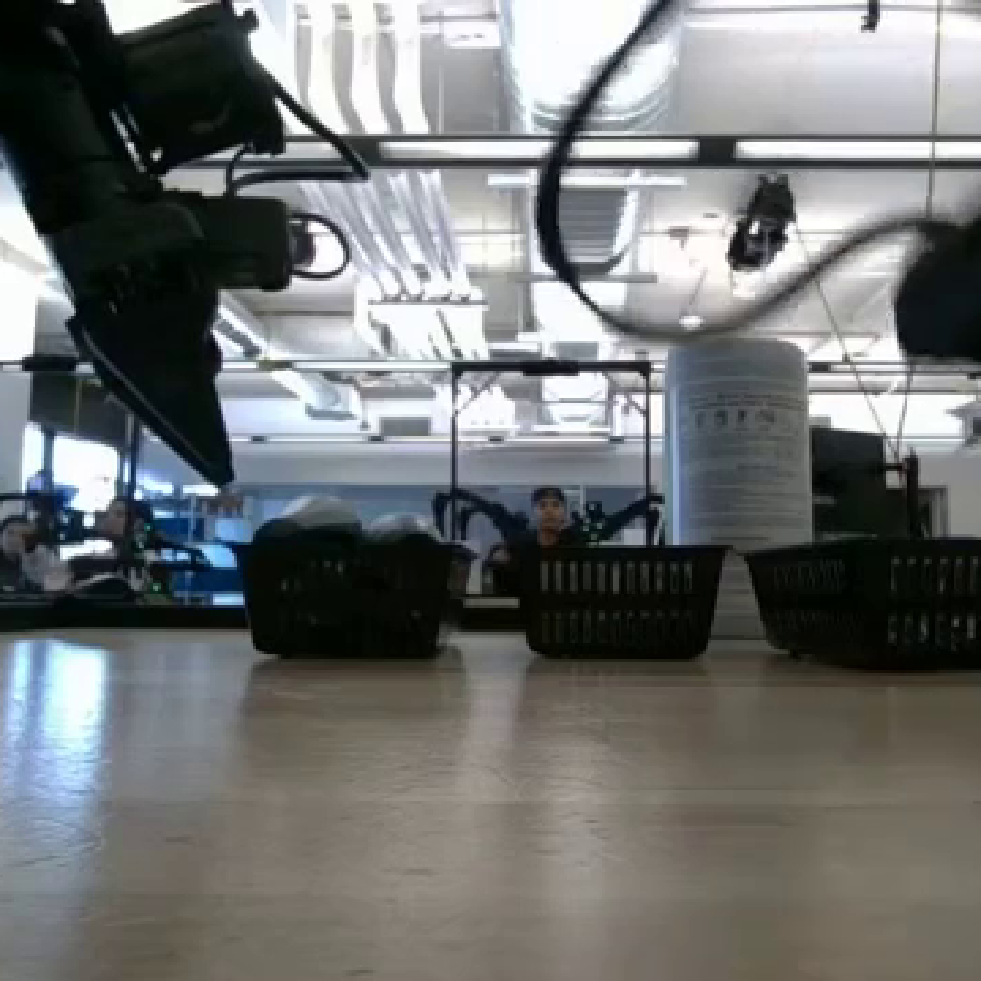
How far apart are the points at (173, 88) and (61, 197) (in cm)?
7.6
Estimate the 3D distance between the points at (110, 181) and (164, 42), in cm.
7.9
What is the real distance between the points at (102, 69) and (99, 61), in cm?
0.4
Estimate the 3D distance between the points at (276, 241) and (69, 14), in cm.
13.4
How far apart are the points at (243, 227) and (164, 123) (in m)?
0.063
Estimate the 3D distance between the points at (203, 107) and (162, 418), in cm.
15.6
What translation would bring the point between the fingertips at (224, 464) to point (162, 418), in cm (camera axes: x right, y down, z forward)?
-4.1, -2.5, 2.2
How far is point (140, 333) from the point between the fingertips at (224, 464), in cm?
7.4
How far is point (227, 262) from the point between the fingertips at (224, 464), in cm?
10.5
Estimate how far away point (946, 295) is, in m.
0.173
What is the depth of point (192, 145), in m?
0.453
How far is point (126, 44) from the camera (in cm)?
44.7
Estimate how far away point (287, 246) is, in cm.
45.0
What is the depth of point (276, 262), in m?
0.463
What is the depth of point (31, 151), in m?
0.414
